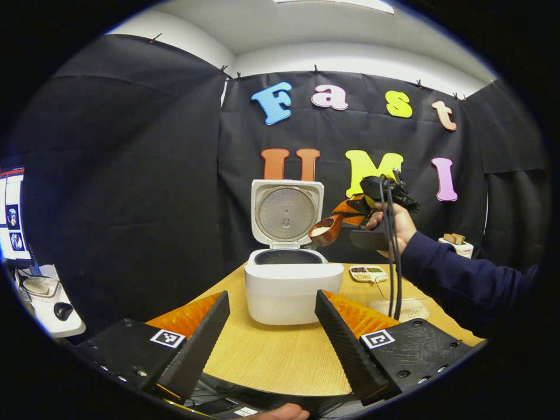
From where the picture was taken, the spot at pixel <223, 87> is about 922 millimeters away.
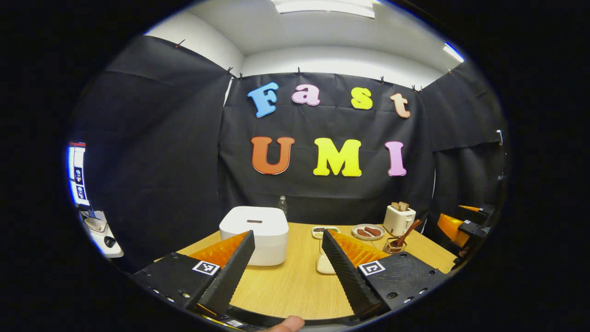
From where the picture was taken, the spot at pixel <215, 248> is about 90 millimeters away.
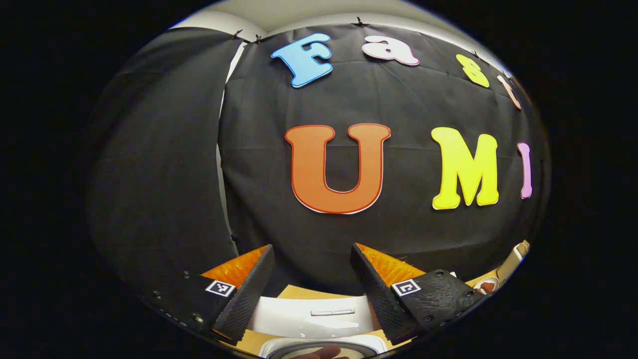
From where the picture was taken, the spot at pixel <367, 231> is about 430 millimeters away.
